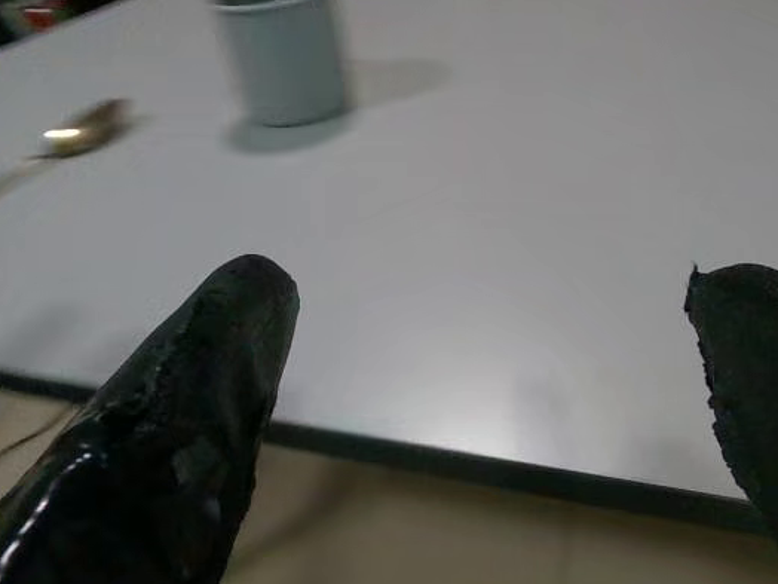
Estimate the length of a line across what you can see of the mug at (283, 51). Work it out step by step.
True size ≈ 6.6 cm
Edges: (233, 63), (340, 39)
Apparent size = √((340 - 233)² + (63 - 39)²) = 110 px
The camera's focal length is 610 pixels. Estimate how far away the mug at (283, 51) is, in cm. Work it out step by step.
Depth = focal length · true size / apparent size = 610 · 6.6 / 110 = 36.6 cm
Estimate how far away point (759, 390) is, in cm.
8.0
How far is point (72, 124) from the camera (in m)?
0.375
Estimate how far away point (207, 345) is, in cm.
7.2
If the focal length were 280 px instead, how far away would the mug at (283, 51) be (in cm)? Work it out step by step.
Depth = focal length · true size / apparent size = 280 · 6.6 / 110 = 16.8 cm
